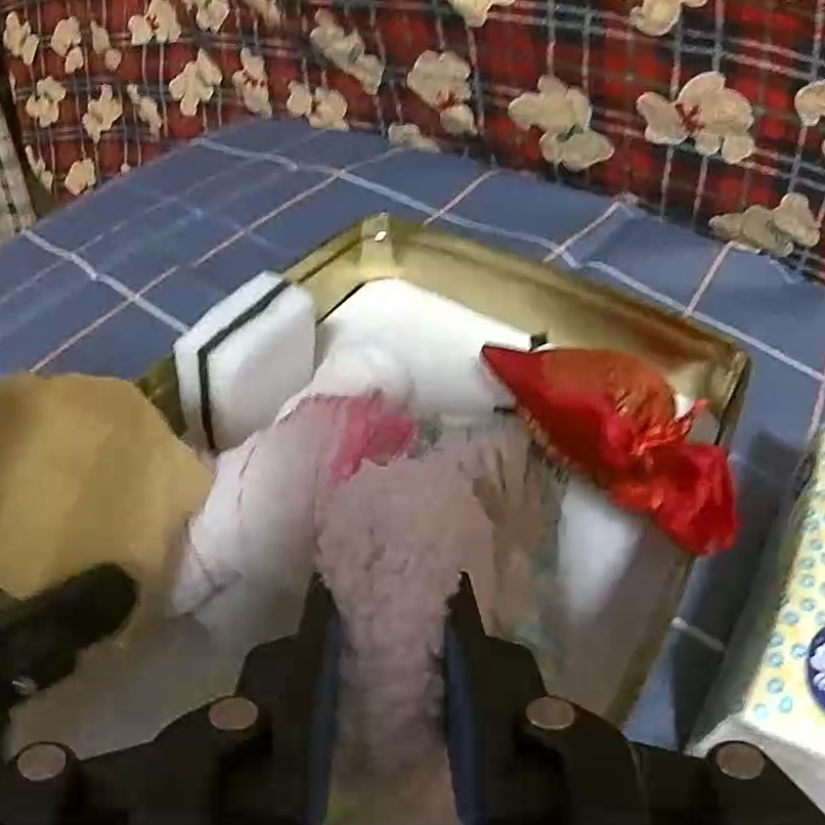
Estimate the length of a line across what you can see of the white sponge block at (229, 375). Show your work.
Physical size ≈ 6.8 cm
Endpoints: (184, 419), (311, 297)
Size in the image = √((311 - 184)² + (419 - 297)²) = 176 px
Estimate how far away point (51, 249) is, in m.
0.394
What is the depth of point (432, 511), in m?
0.114
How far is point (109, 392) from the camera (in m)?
0.139
